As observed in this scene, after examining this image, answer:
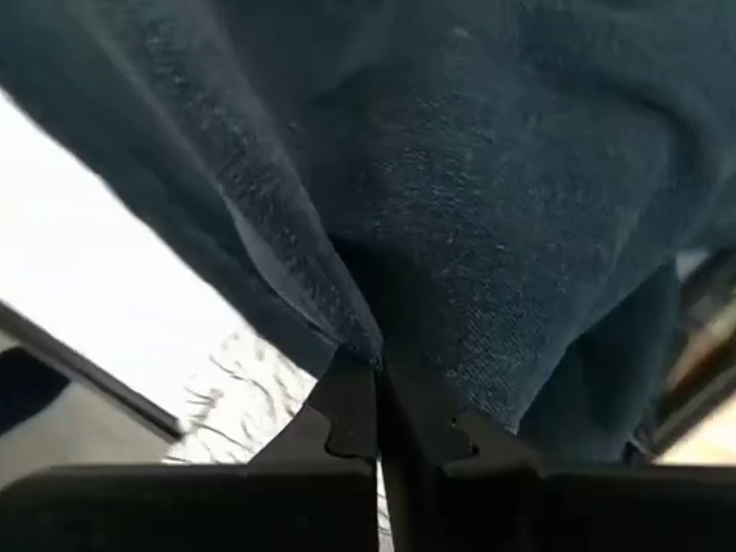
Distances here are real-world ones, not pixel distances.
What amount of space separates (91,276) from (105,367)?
6.4 cm

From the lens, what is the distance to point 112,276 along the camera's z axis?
12.15 inches

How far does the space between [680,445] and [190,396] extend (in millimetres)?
305

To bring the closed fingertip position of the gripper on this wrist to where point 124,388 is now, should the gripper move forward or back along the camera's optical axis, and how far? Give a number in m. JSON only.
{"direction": "forward", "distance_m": 0.216}

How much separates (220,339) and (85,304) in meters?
0.09

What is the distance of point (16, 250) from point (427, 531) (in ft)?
1.10

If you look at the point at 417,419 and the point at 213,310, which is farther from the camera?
the point at 213,310

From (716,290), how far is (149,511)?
1.112ft

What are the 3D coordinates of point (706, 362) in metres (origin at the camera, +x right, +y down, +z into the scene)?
(0.196, 0.051, 0.306)

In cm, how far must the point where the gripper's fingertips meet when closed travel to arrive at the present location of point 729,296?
28.2

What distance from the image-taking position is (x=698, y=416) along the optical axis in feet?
0.99

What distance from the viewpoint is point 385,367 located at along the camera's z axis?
0.09 meters

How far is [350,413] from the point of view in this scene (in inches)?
2.77

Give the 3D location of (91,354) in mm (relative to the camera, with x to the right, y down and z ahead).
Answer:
(-189, 54, 322)

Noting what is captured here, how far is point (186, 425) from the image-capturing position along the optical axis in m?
0.31

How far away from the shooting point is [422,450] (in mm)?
66

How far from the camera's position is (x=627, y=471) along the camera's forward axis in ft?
0.12

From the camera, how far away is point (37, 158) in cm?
28.6

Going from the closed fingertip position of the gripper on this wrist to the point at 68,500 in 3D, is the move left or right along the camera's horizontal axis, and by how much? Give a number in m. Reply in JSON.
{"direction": "left", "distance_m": 0.022}

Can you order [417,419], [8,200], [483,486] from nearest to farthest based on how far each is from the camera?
1. [483,486]
2. [417,419]
3. [8,200]

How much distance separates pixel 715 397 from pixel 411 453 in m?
0.30

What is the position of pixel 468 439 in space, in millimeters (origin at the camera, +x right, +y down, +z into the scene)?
(13, 21, 65)

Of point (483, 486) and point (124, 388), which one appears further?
point (124, 388)

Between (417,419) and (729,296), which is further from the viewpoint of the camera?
(729,296)

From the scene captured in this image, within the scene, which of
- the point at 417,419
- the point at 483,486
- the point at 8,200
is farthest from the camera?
the point at 8,200

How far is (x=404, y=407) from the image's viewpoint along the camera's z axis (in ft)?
0.25

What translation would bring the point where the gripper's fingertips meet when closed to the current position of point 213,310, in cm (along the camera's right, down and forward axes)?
(-10.1, 0.4, 20.7)
